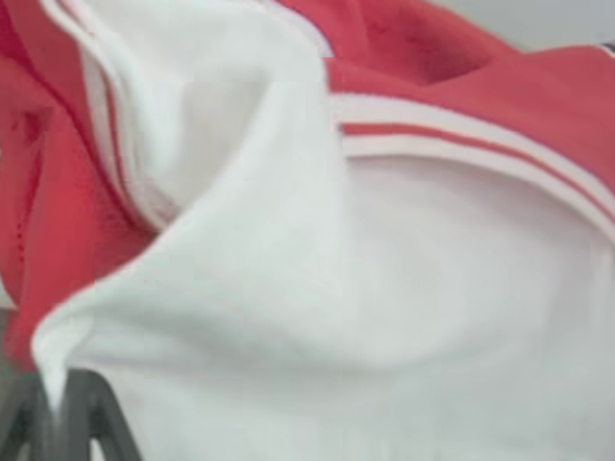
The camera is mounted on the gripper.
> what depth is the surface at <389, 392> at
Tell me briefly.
Somewhere near 0.130m.
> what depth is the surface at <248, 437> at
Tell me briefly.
Somewhere near 0.114m.
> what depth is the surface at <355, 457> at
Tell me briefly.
Somewhere near 0.126m.
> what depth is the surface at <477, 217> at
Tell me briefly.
Somewhere near 0.153m.
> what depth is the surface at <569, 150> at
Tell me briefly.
Somewhere near 0.174m.
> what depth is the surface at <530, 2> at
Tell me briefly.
Somewhere near 0.670m.
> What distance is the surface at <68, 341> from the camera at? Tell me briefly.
Depth: 0.095m.
